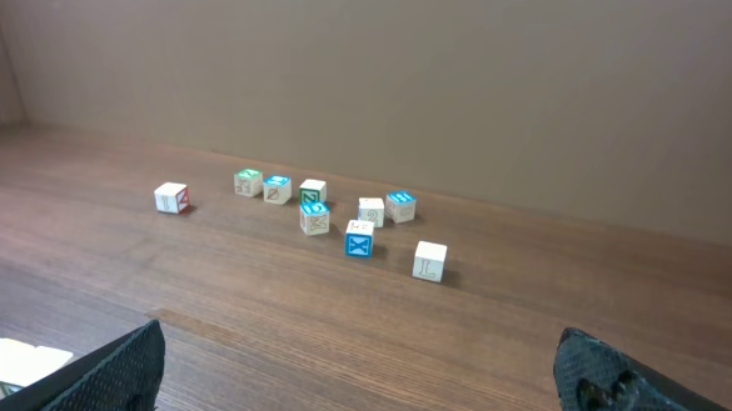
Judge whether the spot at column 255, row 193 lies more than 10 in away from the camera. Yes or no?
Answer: yes
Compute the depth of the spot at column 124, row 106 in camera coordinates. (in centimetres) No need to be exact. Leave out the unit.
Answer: 78
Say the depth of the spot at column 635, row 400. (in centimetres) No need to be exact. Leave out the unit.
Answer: 7
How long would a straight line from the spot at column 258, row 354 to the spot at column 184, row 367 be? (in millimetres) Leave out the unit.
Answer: 56
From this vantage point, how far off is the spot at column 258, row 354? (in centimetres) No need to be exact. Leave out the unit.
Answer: 33
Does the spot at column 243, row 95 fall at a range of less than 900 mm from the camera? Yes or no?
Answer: yes
